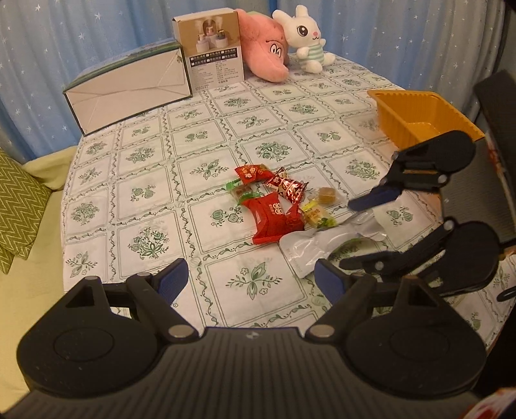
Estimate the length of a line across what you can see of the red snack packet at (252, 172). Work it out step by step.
True span: about 4.0 cm
Opposite edges: (238, 175), (269, 170)
Span in pixels = sqrt((269 - 238)^2 + (175 - 170)^2) = 31 px
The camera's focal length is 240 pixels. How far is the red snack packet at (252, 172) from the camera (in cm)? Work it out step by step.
Distance from the camera = focal length * true span / span in pixels = 240 * 4.0 / 31 = 31.0 cm
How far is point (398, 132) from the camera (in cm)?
32.7
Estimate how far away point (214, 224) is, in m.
0.283
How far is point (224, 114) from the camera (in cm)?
43.4
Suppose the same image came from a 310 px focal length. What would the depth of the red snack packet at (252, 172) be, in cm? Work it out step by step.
Distance from the camera = focal length * true span / span in pixels = 310 * 4.0 / 31 = 40.0 cm
